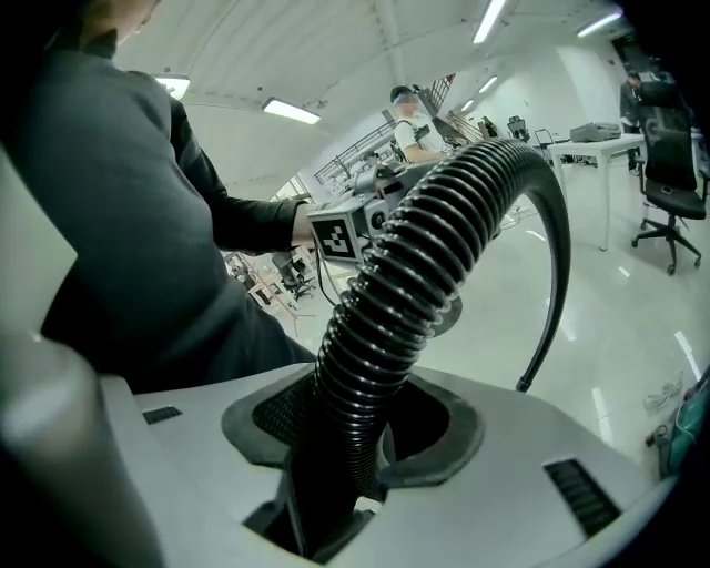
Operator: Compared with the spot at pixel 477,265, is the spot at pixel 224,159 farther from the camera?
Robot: Yes
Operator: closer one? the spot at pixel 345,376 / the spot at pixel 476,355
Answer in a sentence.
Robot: It looks like the spot at pixel 345,376 is nearer.
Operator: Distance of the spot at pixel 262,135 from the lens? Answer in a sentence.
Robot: Its depth is about 2.10 meters.
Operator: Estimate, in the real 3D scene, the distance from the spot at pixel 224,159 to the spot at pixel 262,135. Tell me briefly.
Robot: Roughly 0.75 meters in a straight line.
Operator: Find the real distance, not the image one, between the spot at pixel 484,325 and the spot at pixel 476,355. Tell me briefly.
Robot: Approximately 0.22 meters.
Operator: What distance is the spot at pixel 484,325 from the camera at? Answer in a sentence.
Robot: I'd estimate 0.88 meters.
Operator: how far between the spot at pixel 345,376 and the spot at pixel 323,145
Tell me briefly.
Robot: Just about 5.08 meters.
